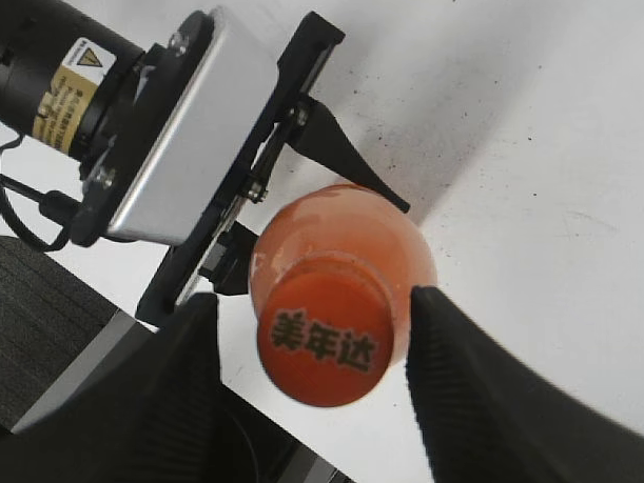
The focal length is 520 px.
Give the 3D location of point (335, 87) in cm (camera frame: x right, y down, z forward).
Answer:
(0.9, -10.0, 33.4)

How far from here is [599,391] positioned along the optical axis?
33.5 cm

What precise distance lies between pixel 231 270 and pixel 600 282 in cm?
23.4

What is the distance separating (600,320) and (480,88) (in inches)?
6.44

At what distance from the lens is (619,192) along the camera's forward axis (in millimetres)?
318

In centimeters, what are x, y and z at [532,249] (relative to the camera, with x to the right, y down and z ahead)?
(13.3, 0.5, 33.0)

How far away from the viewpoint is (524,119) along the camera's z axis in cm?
32.0

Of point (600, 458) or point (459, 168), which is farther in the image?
point (459, 168)

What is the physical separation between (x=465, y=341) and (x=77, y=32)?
0.608 feet

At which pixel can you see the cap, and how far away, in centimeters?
[325, 341], 10.6 centimeters

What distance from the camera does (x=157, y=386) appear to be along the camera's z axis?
0.080 metres

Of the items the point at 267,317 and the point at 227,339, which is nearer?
the point at 267,317

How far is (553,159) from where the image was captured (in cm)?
32.1

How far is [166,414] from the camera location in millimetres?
83

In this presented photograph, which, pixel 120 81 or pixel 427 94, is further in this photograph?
pixel 427 94

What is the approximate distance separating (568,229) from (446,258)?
76 millimetres

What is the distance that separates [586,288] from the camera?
12.92 inches

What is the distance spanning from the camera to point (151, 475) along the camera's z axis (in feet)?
0.247
